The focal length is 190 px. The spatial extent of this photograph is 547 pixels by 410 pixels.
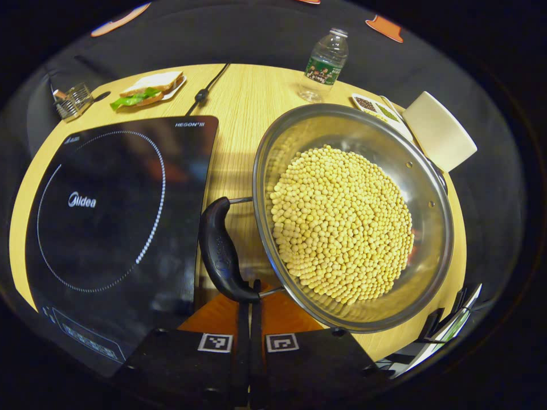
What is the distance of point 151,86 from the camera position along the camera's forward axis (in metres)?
0.184

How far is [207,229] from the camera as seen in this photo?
4.02 inches

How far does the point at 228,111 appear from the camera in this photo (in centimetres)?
22.6

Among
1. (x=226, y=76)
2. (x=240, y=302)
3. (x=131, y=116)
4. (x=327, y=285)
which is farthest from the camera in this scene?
(x=226, y=76)

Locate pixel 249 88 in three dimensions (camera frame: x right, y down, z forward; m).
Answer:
(-0.034, -0.241, 0.266)

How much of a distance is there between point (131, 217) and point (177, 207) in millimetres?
39

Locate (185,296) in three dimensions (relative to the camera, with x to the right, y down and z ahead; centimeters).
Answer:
(-5.6, 7.0, 9.6)

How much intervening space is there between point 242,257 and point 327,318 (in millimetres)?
92

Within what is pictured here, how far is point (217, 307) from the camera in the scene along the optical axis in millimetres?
91

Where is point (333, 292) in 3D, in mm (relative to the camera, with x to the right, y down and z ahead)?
(55, 85, 136)

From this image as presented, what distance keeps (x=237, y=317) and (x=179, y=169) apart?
128 millimetres

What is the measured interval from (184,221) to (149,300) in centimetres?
7.2

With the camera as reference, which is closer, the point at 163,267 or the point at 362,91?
the point at 163,267

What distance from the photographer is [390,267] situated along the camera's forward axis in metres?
0.158

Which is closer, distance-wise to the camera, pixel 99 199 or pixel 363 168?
pixel 99 199

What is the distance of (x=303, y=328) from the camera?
0.072 metres

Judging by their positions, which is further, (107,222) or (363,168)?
(363,168)

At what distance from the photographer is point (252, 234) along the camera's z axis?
0.526 feet

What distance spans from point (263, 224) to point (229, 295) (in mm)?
54

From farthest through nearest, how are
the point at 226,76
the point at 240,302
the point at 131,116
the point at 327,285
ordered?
the point at 226,76 → the point at 131,116 → the point at 327,285 → the point at 240,302

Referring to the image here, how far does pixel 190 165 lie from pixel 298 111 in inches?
4.38

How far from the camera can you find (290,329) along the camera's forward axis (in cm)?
7.1

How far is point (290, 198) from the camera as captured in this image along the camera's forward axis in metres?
0.159
